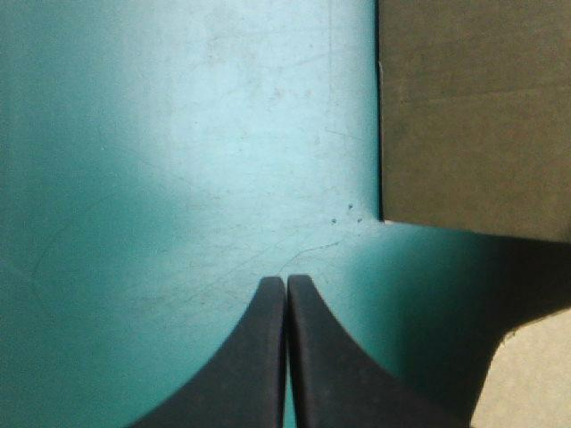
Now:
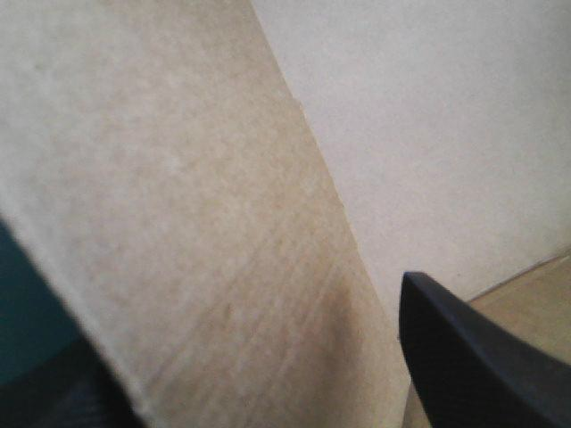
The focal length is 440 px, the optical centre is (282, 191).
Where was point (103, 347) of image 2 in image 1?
on the gripper
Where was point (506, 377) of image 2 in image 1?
on the gripper
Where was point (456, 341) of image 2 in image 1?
on the gripper
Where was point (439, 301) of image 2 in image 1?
on the gripper
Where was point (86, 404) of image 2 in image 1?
on the gripper
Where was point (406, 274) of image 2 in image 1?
on the gripper
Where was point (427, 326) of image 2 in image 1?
on the gripper
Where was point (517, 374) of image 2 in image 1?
on the gripper
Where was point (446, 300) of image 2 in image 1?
on the gripper
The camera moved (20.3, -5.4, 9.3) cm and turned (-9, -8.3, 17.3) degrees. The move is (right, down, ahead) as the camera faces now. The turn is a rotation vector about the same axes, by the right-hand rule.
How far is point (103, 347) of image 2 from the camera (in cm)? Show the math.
Same point in image 1: it moves with the camera, so can't triangulate
Depth ≈ 6.5 cm
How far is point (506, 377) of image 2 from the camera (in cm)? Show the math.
Same point in image 1: it moves with the camera, so can't triangulate
Depth ≈ 7.0 cm
